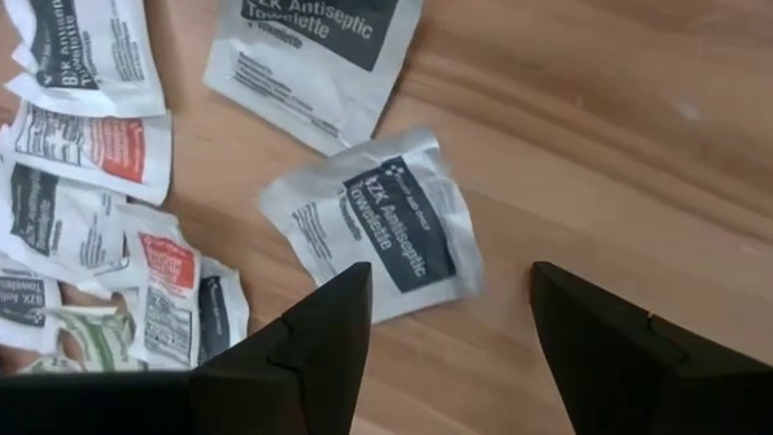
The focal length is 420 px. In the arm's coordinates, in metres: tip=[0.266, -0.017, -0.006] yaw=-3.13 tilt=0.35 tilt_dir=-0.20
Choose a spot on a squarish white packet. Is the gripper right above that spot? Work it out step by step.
Squarish white packet: at (378, 225)
Where the gripper would land: (461, 276)
Offset right in the image ≈ -0.023 m
Offset up in the image ≈ 0.012 m
Image right, in the arm's axes = (cos(yaw), sin(yaw)) = (cos(-3.13), sin(-3.13)) = (-1.000, -0.012)
Image up, in the arm's axes = (-sin(yaw), cos(yaw)) = (0.012, -1.000)
Move = offset right * image right + offset up * image up = -0.023 * (-1.000, -0.012) + 0.012 * (0.012, -1.000) = (0.023, -0.012) m
Goal = tip + move = (0.266, -0.017) + (0.023, -0.012) = (0.289, -0.029) m
Distance to move = sqrt(0.023^2 + (-0.012)^2) = 0.026 m
Lined up (within 0.02 m)? 0.026 >= 0.02, so no
